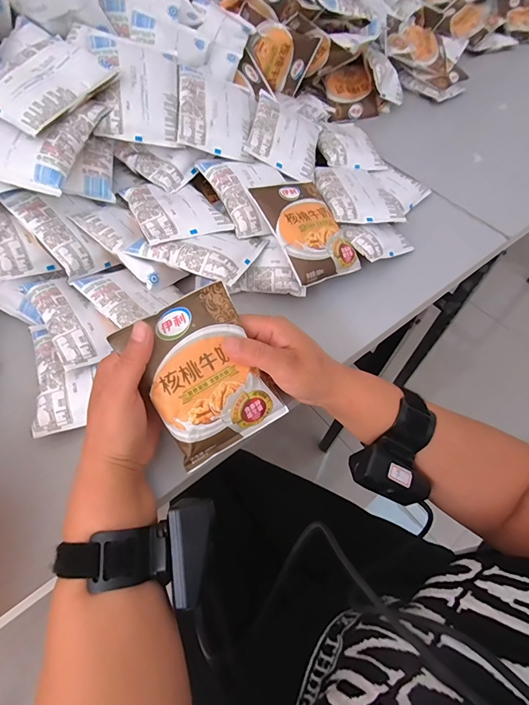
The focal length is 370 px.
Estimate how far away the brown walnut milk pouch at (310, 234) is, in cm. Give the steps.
Endpoints: (280, 184), (332, 278)
Real span ≈ 12.3 cm
Span in the image = √((332 - 280)² + (278 - 184)²) = 107 px
Depth = focal length × real span / span in the image = 370 × 12.3 / 107 = 42.5 cm
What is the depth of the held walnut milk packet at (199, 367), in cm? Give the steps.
Endpoints: (165, 308), (241, 441)
Real span ≈ 12.5 cm
Span in the image = √((241 - 165)² + (441 - 308)²) = 153 px
Depth = focal length × real span / span in the image = 370 × 12.5 / 153 = 30.2 cm
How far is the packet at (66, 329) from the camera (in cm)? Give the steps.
Endpoints: (55, 278), (98, 363)
Real span ≈ 9.4 cm
Span in the image = √((98 - 55)² + (363 - 278)²) = 95 px
Depth = focal length × real span / span in the image = 370 × 9.4 / 95 = 36.6 cm
